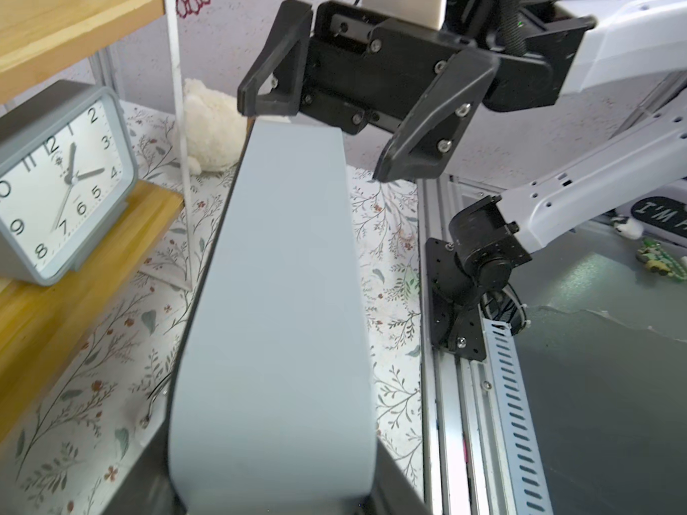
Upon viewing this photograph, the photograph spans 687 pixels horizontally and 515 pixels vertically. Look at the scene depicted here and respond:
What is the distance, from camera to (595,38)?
0.858 ft

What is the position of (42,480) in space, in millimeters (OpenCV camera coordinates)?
(-282, 199, 275)

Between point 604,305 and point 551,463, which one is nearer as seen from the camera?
point 551,463

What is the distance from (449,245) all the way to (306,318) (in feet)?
1.917

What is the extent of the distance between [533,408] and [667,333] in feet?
1.059

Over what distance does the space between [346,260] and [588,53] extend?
27.5 centimetres

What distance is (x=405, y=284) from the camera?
0.567 meters

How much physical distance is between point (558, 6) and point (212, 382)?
0.316m

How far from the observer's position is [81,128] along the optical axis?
23.2 centimetres

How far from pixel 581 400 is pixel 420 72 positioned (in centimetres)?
49.9

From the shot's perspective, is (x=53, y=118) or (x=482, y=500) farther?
(x=482, y=500)

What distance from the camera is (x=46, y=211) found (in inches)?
8.18

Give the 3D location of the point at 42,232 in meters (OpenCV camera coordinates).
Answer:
(-0.220, -0.017, 0.207)

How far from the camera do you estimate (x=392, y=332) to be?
505 millimetres

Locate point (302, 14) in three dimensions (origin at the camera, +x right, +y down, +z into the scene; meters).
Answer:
(-0.025, -0.136, 0.194)

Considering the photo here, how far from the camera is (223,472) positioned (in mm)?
60

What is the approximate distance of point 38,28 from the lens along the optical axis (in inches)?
5.12

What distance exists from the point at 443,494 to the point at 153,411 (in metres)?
0.323

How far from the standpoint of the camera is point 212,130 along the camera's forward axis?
521 millimetres

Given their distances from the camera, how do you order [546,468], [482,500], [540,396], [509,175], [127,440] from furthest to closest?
1. [509,175]
2. [540,396]
3. [546,468]
4. [482,500]
5. [127,440]

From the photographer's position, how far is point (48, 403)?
0.307 metres

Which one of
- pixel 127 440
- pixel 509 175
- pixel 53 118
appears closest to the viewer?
pixel 53 118

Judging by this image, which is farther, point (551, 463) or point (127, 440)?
point (551, 463)
